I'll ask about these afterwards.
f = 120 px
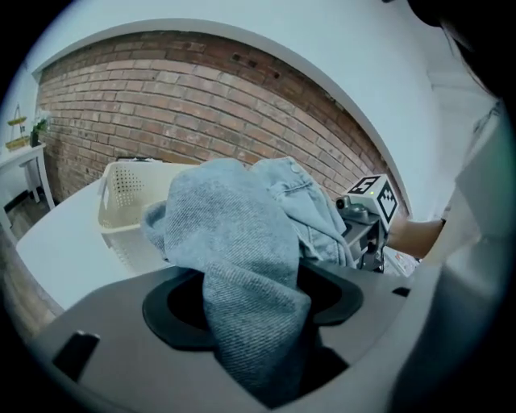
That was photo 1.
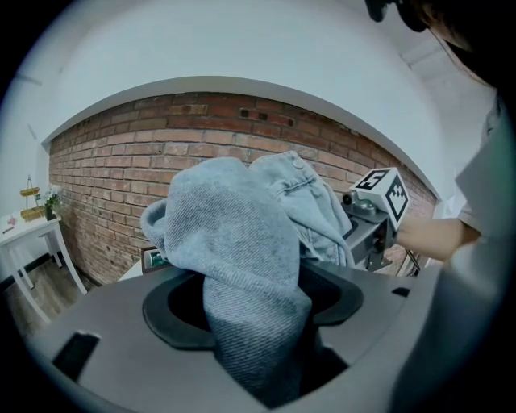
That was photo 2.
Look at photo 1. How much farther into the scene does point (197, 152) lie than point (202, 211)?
44.3 centimeters

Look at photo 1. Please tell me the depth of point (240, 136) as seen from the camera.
51.0 centimeters

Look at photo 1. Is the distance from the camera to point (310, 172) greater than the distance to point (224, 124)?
Yes

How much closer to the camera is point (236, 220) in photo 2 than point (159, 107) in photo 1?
30.4 centimeters

